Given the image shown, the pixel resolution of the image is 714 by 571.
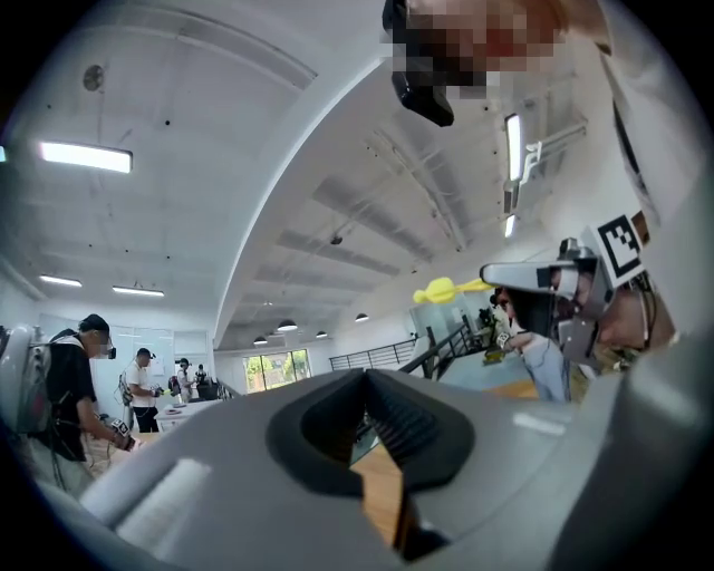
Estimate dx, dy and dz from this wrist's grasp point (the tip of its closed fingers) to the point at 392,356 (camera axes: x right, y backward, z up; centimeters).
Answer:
(118.1, -610.0, -272.8)

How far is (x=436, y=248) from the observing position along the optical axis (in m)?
5.156

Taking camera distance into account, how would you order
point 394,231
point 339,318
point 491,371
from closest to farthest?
point 491,371 < point 394,231 < point 339,318

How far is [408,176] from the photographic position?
2.207 metres

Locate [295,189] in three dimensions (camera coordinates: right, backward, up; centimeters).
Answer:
(-35.7, -80.2, 51.7)

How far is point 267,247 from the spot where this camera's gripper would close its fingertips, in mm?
1309

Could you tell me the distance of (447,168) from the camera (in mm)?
2298

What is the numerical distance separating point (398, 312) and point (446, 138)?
547.6 centimetres

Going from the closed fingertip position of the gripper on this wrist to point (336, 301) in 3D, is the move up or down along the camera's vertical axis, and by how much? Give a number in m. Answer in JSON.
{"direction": "down", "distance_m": 0.639}

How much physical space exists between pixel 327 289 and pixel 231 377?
16.092 feet

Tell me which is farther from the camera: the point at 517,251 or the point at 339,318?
the point at 339,318

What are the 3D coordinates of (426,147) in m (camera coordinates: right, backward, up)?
(0.898, -1.861, 1.895)

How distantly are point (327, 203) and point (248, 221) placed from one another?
56.03 inches

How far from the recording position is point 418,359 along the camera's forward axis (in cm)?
170.5

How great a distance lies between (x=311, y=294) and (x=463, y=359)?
16.167ft

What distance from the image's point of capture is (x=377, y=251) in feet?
15.409

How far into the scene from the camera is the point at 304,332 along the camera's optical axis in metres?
6.786

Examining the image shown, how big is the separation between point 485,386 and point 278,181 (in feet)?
6.112

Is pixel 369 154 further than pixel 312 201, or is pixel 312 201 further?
pixel 312 201

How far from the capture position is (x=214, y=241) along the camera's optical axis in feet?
8.337

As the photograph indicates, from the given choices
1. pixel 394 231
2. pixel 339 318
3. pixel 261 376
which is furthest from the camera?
pixel 339 318

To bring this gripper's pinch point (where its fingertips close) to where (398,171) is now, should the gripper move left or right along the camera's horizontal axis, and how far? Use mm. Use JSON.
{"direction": "right", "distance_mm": 520}

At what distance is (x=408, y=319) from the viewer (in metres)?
6.059

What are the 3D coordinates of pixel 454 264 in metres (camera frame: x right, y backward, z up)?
(3.215, -5.384, 0.695)

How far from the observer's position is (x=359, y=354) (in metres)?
6.772

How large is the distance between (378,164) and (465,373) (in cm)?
282.2
